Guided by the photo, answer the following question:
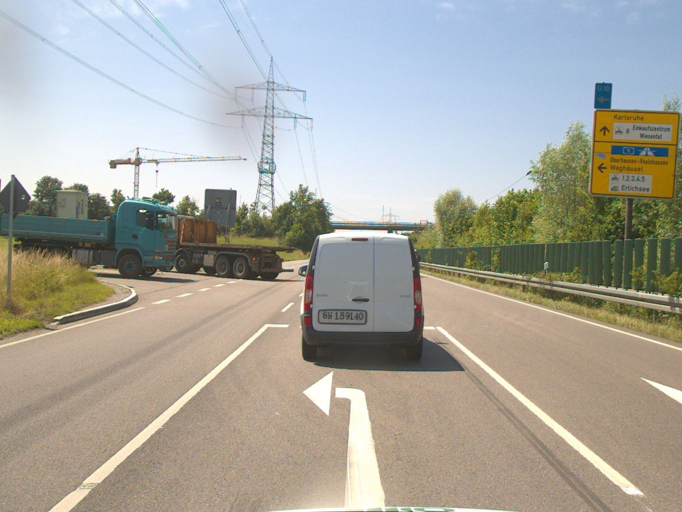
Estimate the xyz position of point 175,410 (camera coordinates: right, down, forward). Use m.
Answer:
(-1.57, 1.40, 6.60)

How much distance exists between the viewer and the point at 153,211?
103 feet

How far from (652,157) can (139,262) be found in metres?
21.7

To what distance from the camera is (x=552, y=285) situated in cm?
2266

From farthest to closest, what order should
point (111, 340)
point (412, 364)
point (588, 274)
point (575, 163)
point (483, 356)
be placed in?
point (575, 163)
point (588, 274)
point (111, 340)
point (483, 356)
point (412, 364)

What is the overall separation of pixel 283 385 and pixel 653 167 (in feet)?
54.0

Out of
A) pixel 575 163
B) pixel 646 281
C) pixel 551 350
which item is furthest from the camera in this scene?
pixel 575 163

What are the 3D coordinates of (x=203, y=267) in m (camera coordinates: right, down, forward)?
(-8.15, 0.67, 41.29)

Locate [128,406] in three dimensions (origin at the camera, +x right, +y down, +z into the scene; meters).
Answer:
(-2.07, 1.40, 6.78)

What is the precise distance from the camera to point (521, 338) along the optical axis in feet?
41.0

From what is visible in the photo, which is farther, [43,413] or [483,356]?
[483,356]

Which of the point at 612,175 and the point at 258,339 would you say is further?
the point at 612,175

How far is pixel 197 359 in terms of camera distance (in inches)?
385

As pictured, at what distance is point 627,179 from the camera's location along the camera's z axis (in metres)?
20.5

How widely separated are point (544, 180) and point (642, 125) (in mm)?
10948

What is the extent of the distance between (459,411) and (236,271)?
99.4ft

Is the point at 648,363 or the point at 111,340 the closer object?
the point at 648,363

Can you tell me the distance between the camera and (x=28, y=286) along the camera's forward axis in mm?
18030

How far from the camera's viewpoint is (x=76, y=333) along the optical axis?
12.9 metres

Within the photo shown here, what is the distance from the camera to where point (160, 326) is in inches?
548

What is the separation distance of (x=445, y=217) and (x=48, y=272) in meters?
47.4

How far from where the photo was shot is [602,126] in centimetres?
2051

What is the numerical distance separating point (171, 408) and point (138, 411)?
0.30 m
